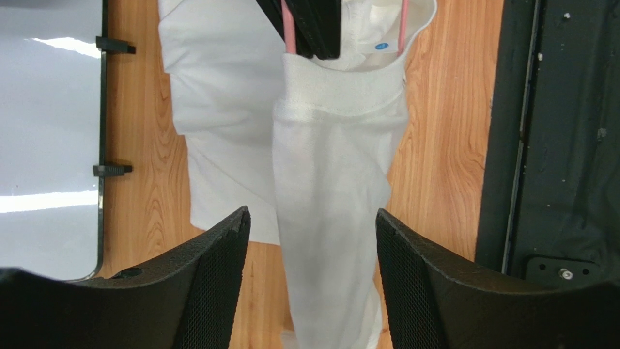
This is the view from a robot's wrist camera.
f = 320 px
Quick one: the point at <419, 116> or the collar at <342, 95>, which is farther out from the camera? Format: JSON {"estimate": "point at <419, 116>"}
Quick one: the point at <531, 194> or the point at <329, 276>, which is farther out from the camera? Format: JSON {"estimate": "point at <531, 194>"}
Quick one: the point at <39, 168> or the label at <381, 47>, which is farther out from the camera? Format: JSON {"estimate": "point at <39, 168>"}
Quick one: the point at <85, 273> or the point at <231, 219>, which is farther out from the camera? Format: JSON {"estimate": "point at <85, 273>"}
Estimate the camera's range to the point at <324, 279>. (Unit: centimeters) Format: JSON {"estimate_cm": 16.0}
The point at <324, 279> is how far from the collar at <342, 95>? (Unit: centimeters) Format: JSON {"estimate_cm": 9.1}
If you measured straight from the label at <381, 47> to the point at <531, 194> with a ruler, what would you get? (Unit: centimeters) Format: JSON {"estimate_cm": 26.7}
